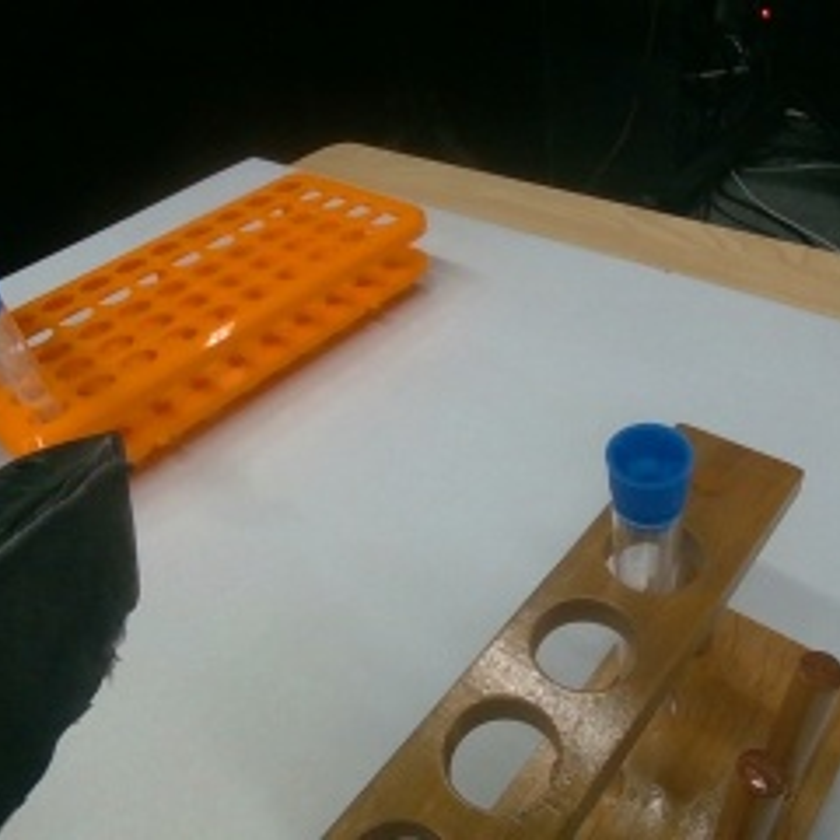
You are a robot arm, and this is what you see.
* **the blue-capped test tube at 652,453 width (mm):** 13
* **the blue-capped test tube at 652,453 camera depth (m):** 0.15
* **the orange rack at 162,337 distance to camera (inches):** 14
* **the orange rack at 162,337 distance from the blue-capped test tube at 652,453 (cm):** 27
